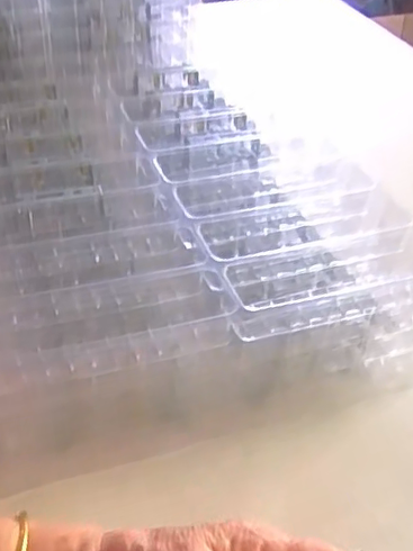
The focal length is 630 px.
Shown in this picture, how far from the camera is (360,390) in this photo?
0.505 meters

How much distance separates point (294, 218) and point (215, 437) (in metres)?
0.192

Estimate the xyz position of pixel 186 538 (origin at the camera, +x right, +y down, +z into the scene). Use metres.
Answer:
(-0.010, 0.131, 0.309)

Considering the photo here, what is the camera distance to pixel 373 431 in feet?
1.531

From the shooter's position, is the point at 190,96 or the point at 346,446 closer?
the point at 346,446

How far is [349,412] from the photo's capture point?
48.1 centimetres

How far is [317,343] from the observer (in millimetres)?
468

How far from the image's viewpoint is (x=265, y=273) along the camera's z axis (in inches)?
19.10

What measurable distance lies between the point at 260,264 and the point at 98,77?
1.032 feet

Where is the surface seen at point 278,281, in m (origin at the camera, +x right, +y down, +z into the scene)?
(0.053, 0.005, 0.480)

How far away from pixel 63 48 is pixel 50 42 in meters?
0.016

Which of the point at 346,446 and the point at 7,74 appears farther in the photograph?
the point at 7,74

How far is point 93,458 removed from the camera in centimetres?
43.7

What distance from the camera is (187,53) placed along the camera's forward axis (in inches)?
29.93

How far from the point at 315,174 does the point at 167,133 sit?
15.5 centimetres

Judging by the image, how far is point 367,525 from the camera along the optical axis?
0.413 m

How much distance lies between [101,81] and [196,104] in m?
0.101

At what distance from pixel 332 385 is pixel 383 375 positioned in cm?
4.7

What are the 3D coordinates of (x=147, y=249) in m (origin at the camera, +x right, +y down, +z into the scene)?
(-0.046, -0.020, 0.486)

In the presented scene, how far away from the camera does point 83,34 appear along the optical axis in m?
0.707
